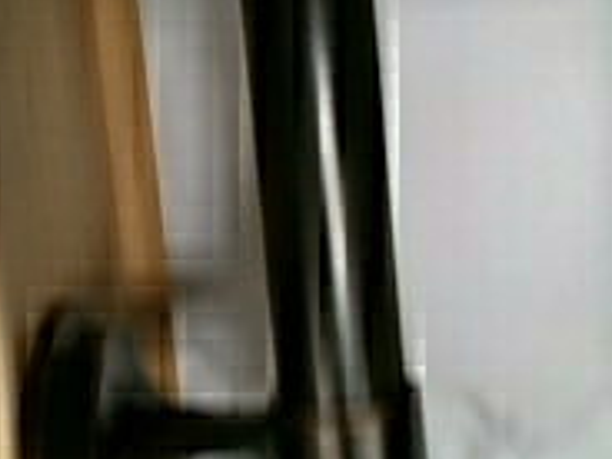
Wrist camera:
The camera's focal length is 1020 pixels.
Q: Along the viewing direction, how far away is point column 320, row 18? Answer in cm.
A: 15.5 centimetres.
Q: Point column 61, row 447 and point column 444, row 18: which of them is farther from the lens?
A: Point column 444, row 18.
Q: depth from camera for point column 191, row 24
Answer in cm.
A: 24.1 centimetres.
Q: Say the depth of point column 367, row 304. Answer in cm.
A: 16.3 centimetres.
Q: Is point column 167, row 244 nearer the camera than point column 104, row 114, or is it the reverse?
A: Point column 104, row 114.
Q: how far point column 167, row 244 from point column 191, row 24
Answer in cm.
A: 5.3 centimetres.
